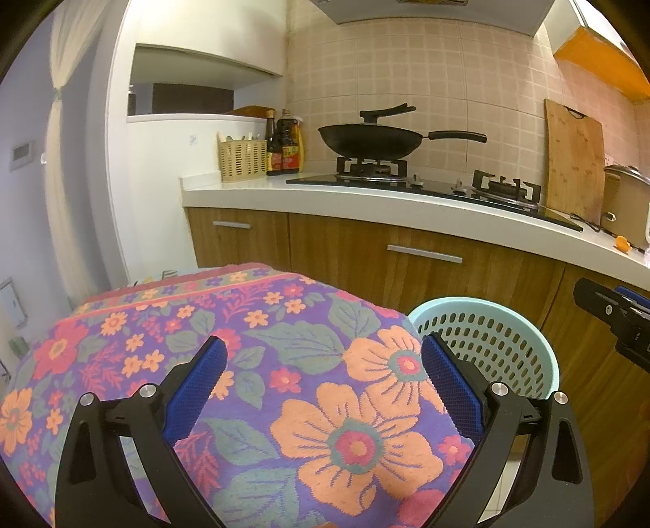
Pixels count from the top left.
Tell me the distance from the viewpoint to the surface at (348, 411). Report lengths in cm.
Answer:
17 cm.
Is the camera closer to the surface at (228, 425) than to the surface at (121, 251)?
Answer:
Yes.
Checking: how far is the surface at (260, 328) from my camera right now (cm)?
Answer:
26 cm.
